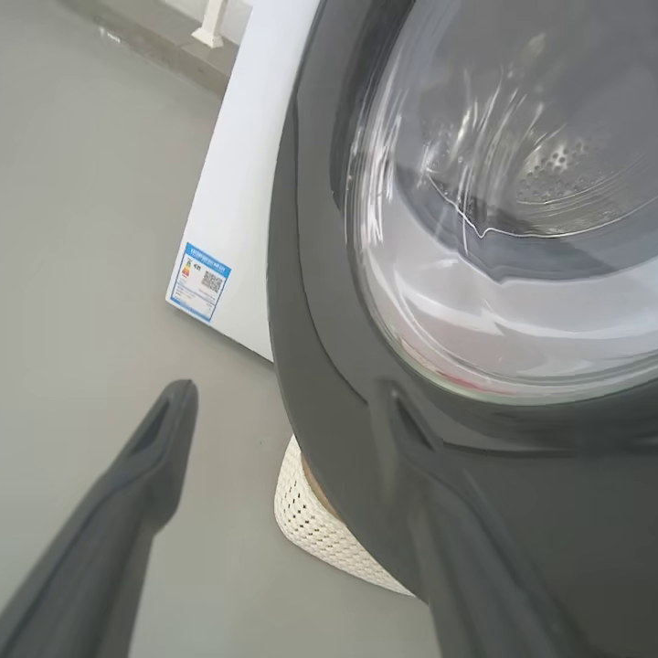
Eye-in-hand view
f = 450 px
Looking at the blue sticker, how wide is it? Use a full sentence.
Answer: A grasp on the blue sticker requires a jaw opening of about 0.072 m.
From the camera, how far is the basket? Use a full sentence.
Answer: Measured from the camera, the basket is 0.457 m away.
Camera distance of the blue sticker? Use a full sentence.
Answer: Looking through the camera, the blue sticker is about 0.644 m away.
